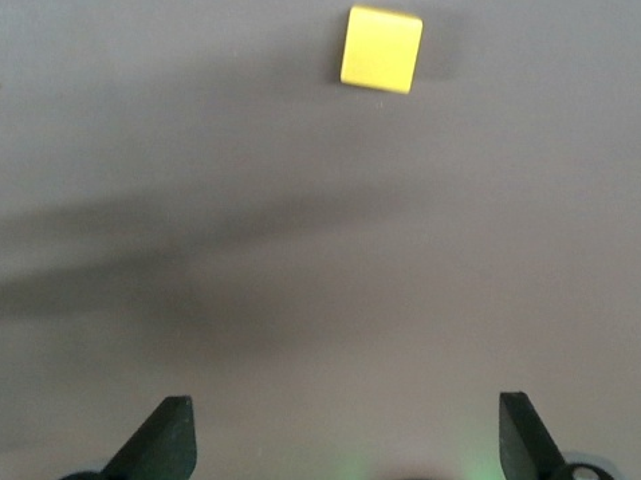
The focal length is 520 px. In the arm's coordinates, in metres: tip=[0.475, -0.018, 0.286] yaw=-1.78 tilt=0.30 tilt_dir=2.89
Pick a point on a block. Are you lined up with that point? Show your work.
Block: pixel (381, 48)
Spot straight below the gripper: (369, 141)
Gap right in the picture ≈ 0.011 m
Gap up in the picture ≈ 0.079 m
Picture right, in the arm's axes = (cos(yaw), sin(yaw)) = (cos(-1.78), sin(-1.78)) = (-0.208, -0.978)
Picture up, in the arm's axes = (-sin(yaw), cos(yaw)) = (0.978, -0.208)
Move = gap right × picture right + gap up × picture up = 0.011 × (-0.208, -0.978) + 0.079 × (0.978, -0.208) = (0.075, -0.027) m
Target = tip + move = (0.475, -0.018) + (0.075, -0.027) = (0.550, -0.045) m
Length of the move = √(0.075² + (-0.027)²) = 0.080 m
Lined up (within 0.02 m)? 0.080 ≥ 0.02, so no
